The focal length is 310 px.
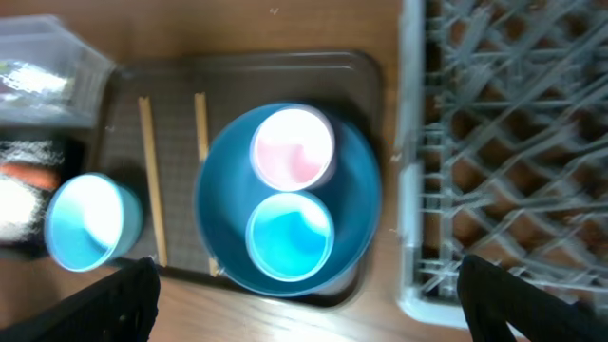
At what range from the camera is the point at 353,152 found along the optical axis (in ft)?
1.064

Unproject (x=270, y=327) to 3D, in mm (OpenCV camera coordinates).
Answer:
(-35, 180, 350)

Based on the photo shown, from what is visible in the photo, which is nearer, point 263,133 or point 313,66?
point 263,133

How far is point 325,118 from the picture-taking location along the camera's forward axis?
12.89 inches

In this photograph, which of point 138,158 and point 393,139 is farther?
point 138,158

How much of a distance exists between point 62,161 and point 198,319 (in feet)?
1.053

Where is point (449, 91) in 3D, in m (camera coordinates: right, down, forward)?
(0.160, -0.083, 0.330)

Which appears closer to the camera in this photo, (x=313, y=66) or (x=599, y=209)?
(x=599, y=209)

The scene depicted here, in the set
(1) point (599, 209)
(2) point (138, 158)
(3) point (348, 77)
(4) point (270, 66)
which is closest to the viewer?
(1) point (599, 209)

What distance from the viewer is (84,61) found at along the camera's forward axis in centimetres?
42.4

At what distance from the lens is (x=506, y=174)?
0.306m

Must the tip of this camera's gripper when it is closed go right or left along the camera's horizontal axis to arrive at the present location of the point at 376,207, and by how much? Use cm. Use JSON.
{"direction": "right", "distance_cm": 7.2}

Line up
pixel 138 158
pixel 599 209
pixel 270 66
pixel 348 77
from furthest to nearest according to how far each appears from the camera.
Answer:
pixel 138 158 → pixel 270 66 → pixel 348 77 → pixel 599 209

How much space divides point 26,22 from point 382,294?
56.6 cm

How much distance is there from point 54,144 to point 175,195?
0.804 ft

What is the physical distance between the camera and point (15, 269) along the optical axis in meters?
0.466

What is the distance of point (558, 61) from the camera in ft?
0.998

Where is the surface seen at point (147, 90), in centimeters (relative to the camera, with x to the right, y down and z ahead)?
(-22.5, -11.5, 45.0)

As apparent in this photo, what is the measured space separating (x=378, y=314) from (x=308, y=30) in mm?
350

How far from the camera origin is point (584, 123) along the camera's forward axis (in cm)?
29.3

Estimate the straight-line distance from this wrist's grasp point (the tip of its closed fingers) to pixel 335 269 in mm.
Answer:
222

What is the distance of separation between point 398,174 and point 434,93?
0.316ft

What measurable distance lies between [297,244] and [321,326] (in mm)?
92

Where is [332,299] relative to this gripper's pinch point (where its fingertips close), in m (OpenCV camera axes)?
(0.035, 0.107, 0.240)

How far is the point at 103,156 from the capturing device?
1.483ft

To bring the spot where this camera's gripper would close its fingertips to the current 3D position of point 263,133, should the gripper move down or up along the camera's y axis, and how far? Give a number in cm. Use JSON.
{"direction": "up", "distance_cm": 6.9}

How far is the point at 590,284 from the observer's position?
0.878 ft
